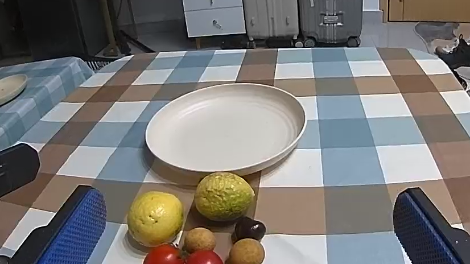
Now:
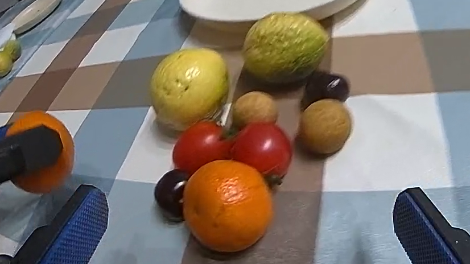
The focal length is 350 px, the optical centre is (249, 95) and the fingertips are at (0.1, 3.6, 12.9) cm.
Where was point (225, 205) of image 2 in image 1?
out of view
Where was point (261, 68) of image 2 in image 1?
[206, 212]
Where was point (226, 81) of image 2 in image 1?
[182, 218]
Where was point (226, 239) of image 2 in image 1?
out of view
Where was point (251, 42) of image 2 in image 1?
[201, 193]
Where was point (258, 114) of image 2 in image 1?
[203, 243]
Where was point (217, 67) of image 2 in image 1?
[177, 209]
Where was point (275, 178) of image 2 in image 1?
out of view
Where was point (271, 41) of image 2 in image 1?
[215, 195]
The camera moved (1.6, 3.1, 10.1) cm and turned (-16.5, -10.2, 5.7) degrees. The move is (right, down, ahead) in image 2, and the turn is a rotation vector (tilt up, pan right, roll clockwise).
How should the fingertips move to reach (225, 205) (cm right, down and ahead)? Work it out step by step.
Match in image 1: out of view, so can't triangulate
Depth by eye ≈ 13.5 cm
Right of the camera ≈ -1.0 cm
Down from the camera ≈ 4.4 cm
Offset = (right, down, depth) - fingertips = (-1.0, 4.4, 13.5) - (0.1, 3.6, 12.9) = (-1.1, 0.8, 0.6) cm
Would the fingertips close on that exact spot? yes
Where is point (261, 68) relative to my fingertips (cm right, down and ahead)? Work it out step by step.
Match in image 1: (206, 212)
Lens distortion: too large to triangulate
Depth by eye ≈ 21.1 cm
Right of the camera = (x - centre x) · depth / focal length = (261 - 249) · 21.1 / 350 = 0.7 cm
Down from the camera = (y - centre y) · depth / focal length = (68 - 95) · 21.1 / 350 = -1.6 cm
Offset = (right, down, depth) - fingertips = (0.7, -1.6, 21.1) - (0.1, 3.6, 12.9) = (0.6, -5.2, 8.2) cm
Would the fingertips close on that exact spot? no
